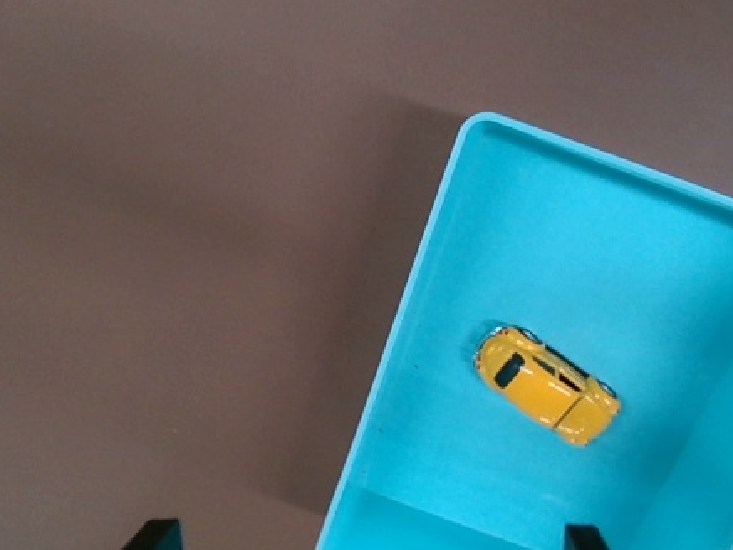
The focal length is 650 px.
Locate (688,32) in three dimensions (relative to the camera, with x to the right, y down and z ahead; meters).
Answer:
(0.199, -0.150, 0.390)

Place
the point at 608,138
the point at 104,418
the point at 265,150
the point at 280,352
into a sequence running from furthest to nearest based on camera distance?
the point at 104,418 → the point at 280,352 → the point at 265,150 → the point at 608,138

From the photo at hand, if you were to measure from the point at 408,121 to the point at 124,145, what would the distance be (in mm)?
202

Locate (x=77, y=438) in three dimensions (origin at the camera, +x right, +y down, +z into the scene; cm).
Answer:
(-23.8, 13.6, 55.1)

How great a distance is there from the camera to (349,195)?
0.456 metres

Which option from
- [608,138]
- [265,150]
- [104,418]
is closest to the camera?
[608,138]

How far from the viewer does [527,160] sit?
427mm

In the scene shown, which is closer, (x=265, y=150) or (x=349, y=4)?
(x=349, y=4)

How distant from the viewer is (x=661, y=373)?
0.444m

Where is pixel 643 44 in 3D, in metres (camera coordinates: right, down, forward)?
(0.173, -0.144, 0.396)

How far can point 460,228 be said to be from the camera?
1.467 ft

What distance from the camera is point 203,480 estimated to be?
53.9 centimetres

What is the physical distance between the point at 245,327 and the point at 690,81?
1.148 feet

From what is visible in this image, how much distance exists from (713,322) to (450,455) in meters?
0.215

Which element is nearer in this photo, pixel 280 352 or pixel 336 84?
pixel 336 84

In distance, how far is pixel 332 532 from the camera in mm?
429

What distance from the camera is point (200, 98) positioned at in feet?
1.503

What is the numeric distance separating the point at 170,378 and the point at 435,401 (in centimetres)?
20.8

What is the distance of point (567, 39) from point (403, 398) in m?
0.274

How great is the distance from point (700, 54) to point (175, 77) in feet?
1.125

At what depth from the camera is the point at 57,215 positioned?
500 millimetres

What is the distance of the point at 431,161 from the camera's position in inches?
17.30
